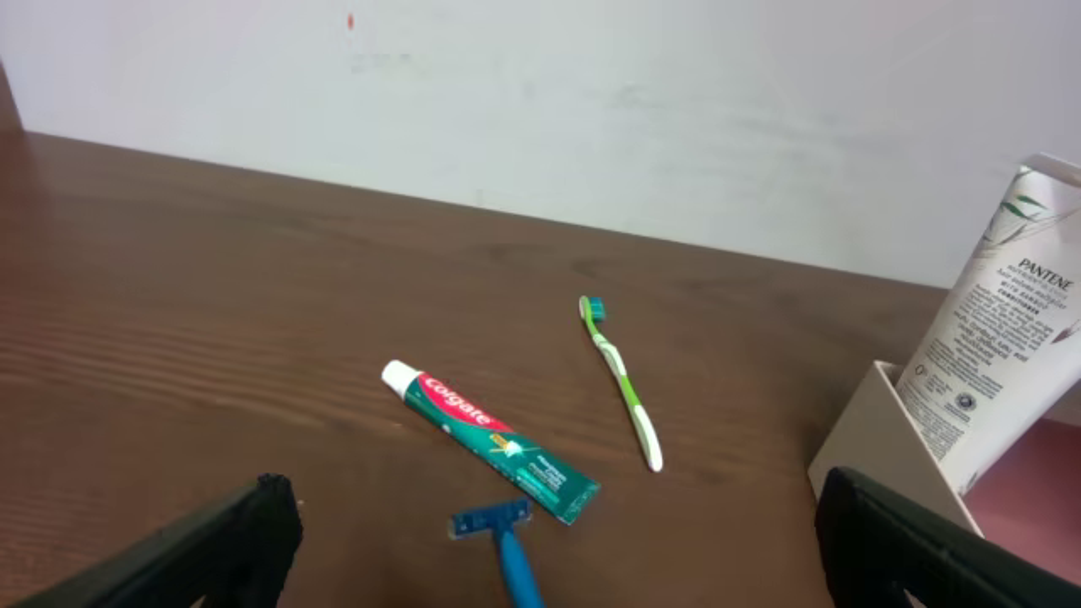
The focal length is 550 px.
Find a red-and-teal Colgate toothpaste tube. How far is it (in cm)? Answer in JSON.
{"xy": [561, 488], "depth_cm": 29.3}
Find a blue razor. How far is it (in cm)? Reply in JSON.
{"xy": [497, 517], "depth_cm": 28.1}
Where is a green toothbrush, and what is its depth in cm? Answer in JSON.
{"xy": [592, 306], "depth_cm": 45.5}
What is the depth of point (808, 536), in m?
0.308
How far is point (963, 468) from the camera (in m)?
0.247
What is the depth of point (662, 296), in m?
0.515
